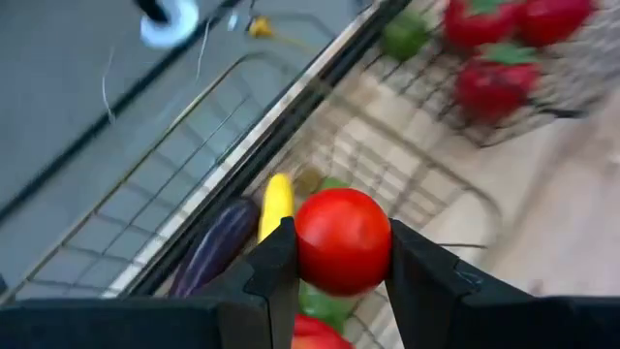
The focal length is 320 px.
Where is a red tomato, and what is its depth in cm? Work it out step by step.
Position in the image: (343, 228)
Opposite edges: (338, 188), (350, 295)
Apparent span = √((350 - 338)² + (295 - 188)²) = 108 px
True span ≈ 3.1 cm
Depth = focal length × true span / apparent span = 320 × 3.1 / 108 = 9.2 cm
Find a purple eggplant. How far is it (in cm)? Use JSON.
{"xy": [207, 260], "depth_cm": 27.9}
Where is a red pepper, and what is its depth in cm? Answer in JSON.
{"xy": [322, 334], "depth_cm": 23.2}
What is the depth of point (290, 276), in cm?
8.0
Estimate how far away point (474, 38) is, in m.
0.32
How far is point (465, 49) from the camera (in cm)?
33.2
